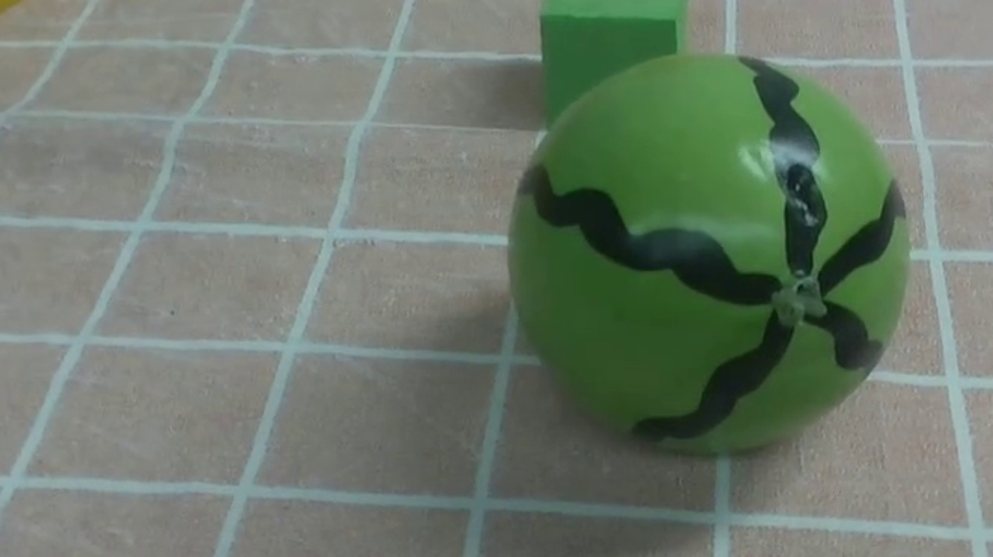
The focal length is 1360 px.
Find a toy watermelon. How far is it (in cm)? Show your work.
Location: (705, 226)
Endpoints: (510, 254), (907, 254)
Span in pixels = 907 - 510 = 397 px
Physical span ≈ 7.5 cm
Distance = focal length · physical span / span in pixels = 1360 · 7.5 / 397 = 25.7 cm
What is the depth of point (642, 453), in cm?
28.8
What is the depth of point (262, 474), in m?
0.289
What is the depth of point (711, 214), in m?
0.234
